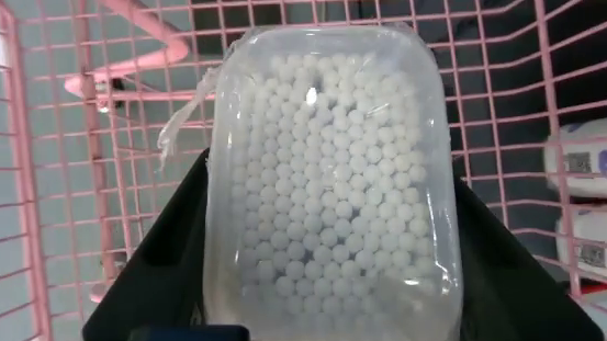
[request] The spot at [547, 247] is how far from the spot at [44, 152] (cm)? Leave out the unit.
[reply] 98.3
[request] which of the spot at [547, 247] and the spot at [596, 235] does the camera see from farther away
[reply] spot at [547, 247]
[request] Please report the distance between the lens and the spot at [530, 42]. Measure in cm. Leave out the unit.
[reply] 40.3
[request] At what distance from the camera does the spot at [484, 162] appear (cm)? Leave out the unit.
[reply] 40.0
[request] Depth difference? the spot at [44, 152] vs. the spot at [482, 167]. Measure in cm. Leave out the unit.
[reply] 43.1
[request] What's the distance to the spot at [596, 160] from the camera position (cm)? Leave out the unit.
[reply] 31.5
